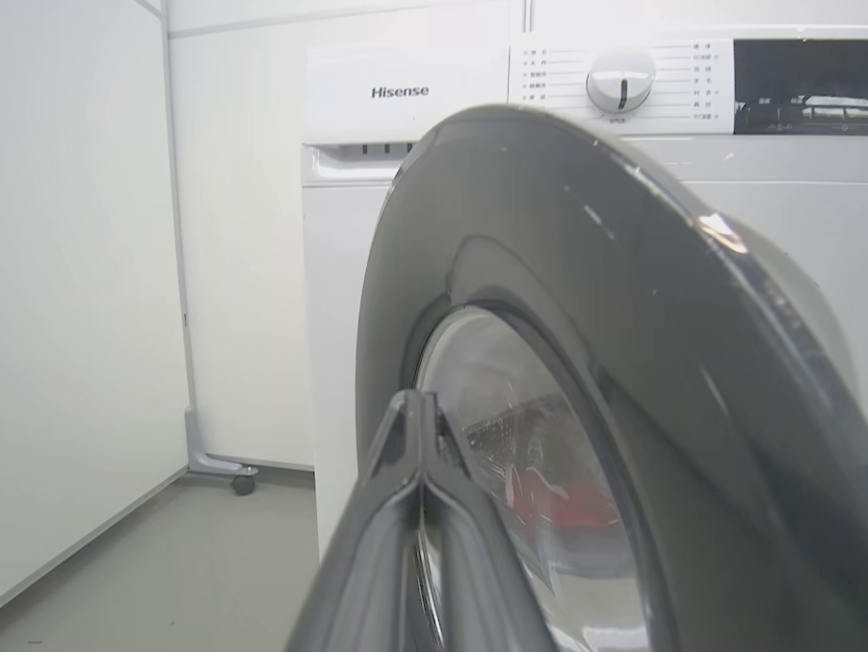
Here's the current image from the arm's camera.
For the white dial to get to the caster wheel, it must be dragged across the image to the left.
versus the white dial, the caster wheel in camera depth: farther
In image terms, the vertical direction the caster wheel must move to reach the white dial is up.
